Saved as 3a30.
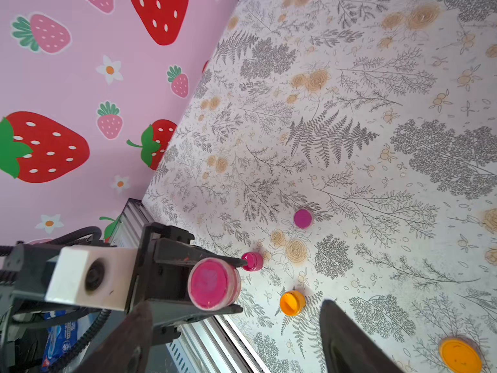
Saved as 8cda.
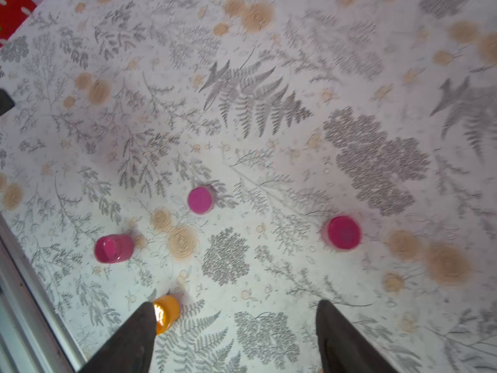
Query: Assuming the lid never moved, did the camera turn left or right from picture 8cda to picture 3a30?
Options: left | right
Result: right
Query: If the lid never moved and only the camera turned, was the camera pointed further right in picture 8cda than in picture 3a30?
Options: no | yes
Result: no
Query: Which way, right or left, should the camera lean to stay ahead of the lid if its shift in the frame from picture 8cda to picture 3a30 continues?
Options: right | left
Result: left
